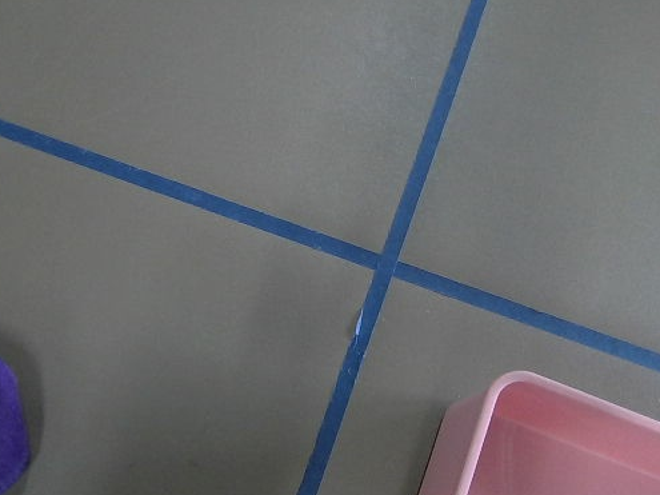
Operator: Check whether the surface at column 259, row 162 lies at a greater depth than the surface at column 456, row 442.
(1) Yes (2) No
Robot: 1
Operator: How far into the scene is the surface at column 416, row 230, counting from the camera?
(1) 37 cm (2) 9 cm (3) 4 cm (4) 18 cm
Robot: 1
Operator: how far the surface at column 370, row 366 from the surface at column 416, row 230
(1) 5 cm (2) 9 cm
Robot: 2
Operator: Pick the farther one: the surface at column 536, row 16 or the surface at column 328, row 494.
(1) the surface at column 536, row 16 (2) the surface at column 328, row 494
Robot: 1
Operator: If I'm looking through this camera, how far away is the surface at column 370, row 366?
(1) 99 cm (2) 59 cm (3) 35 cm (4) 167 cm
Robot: 3
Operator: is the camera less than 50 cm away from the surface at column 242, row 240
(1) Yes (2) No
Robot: 1
